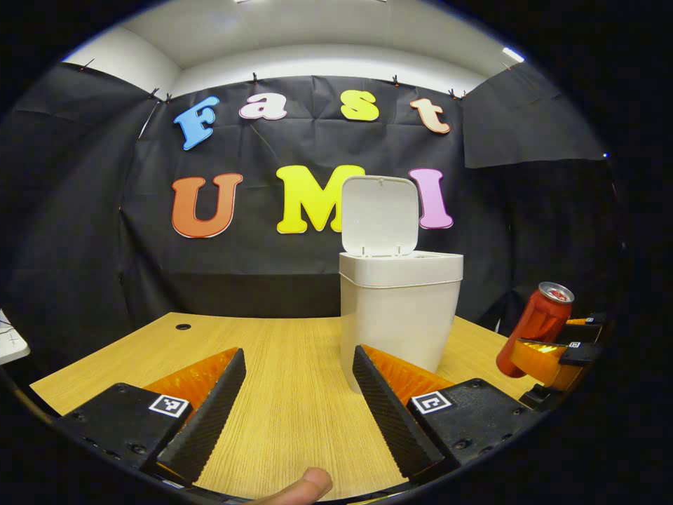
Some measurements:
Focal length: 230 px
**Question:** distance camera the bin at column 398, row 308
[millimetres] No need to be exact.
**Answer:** Depth: 325 mm.

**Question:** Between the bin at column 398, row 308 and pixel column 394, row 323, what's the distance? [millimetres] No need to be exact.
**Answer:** Best guess: 27 mm.

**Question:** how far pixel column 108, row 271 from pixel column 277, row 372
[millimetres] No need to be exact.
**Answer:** About 850 mm.

